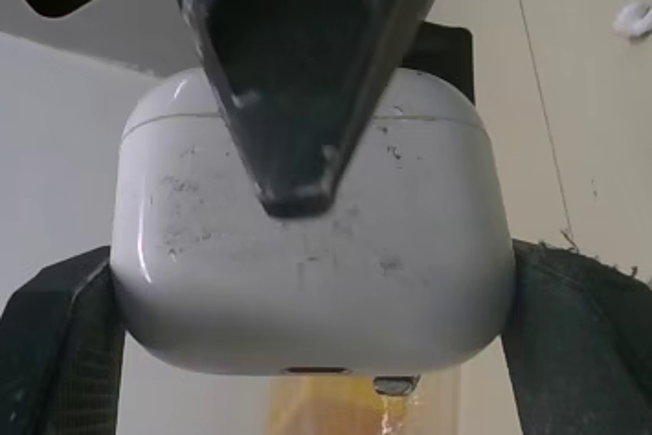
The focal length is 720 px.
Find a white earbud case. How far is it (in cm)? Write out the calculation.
Pixel: (199, 261)
Endpoints: (112, 223), (505, 223)
Size in pixels = 505 - 112 = 393 px
True size ≈ 5.2 cm
Distance = focal length · true size / size in pixels = 720 · 5.2 / 393 = 9.5 cm
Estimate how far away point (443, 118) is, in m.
0.097
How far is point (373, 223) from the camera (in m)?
0.090
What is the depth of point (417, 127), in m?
0.096
